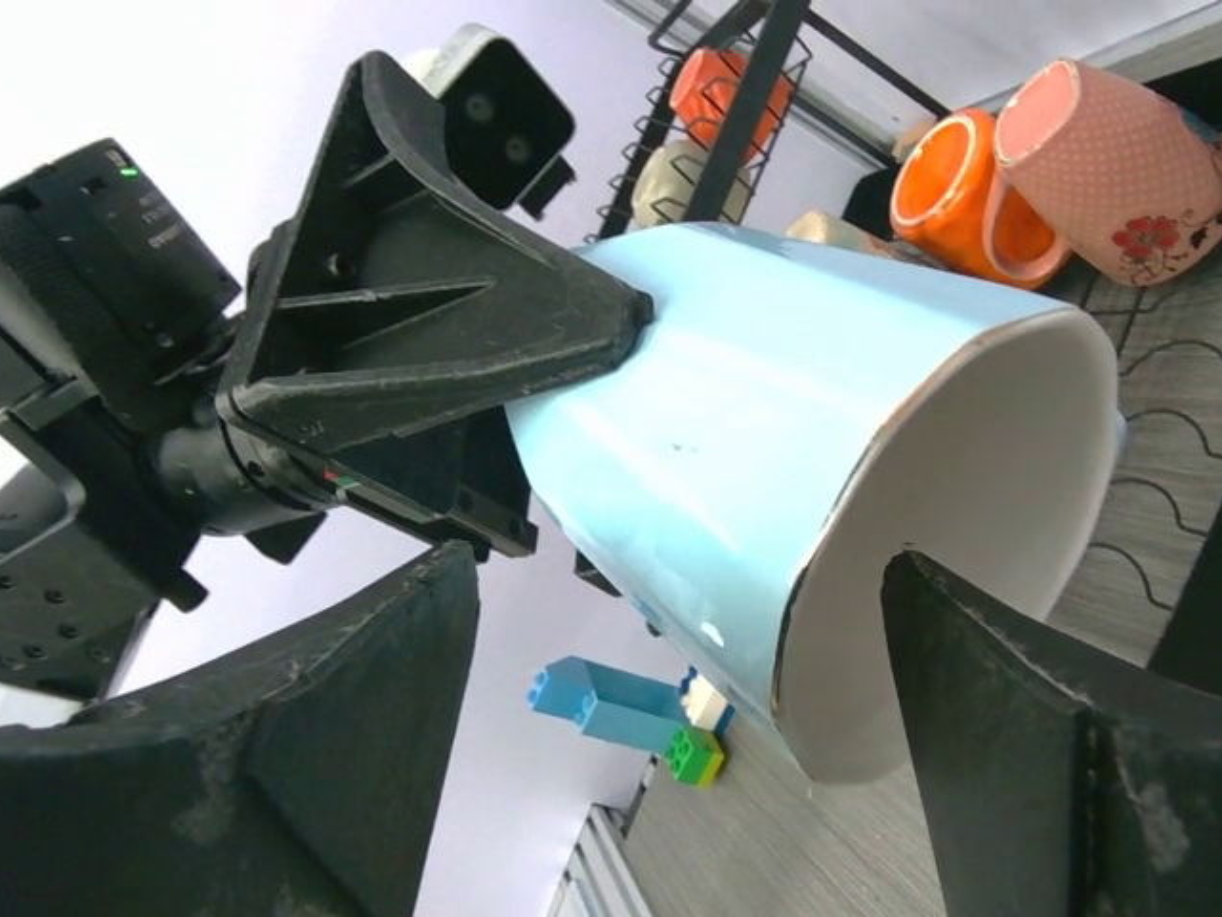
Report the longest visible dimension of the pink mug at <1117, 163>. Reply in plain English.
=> At its longest, the pink mug at <1117, 163> measures roughly 12.1 centimetres.
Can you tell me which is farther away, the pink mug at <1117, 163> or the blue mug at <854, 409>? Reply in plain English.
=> Of the pink mug at <1117, 163> and the blue mug at <854, 409>, the camera is farther from the pink mug.
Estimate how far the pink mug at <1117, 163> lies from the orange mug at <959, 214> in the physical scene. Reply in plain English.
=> The Euclidean distance from the orange mug at <959, 214> to the pink mug at <1117, 163> measures 9.3 centimetres.
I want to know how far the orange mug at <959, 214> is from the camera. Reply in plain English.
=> The orange mug at <959, 214> is at a depth of 45.8 centimetres.
